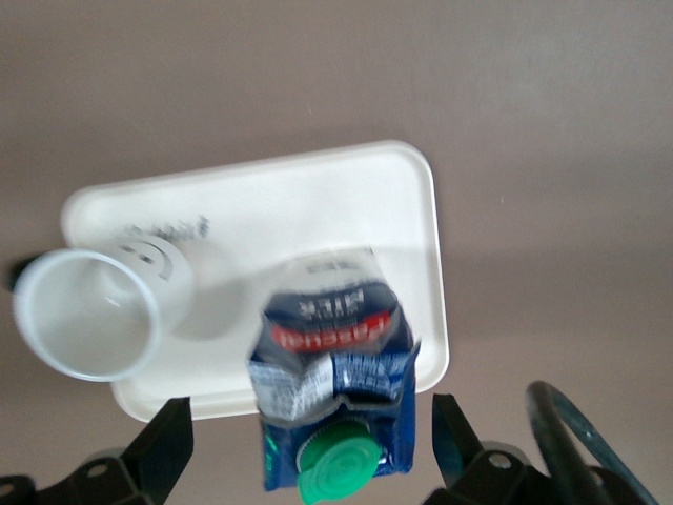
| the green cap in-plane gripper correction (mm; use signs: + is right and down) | 10, 24 |
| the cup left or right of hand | left |
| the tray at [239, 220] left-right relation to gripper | left |
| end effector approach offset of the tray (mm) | 181 |
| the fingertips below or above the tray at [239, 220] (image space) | below |
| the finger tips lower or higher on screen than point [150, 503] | higher |
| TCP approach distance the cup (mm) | 150 |
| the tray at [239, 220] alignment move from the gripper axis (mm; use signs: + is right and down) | -70, -67 |
